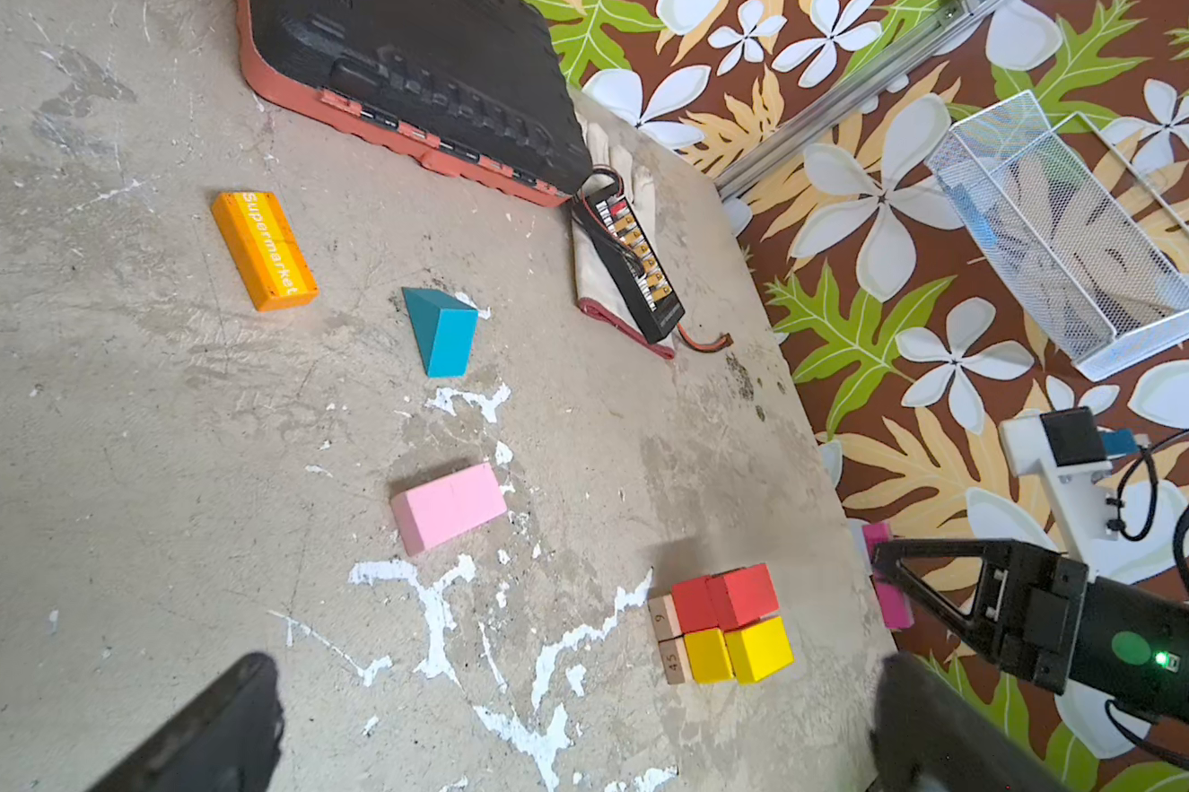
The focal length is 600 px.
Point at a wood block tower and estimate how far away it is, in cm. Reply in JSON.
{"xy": [735, 619], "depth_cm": 38.1}
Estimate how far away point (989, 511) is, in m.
0.70
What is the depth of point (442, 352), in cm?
36.1
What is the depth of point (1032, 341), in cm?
69.5
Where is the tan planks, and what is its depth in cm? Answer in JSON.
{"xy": [668, 643], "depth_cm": 40.3}
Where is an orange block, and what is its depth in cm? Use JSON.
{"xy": [264, 252], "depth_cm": 30.0}
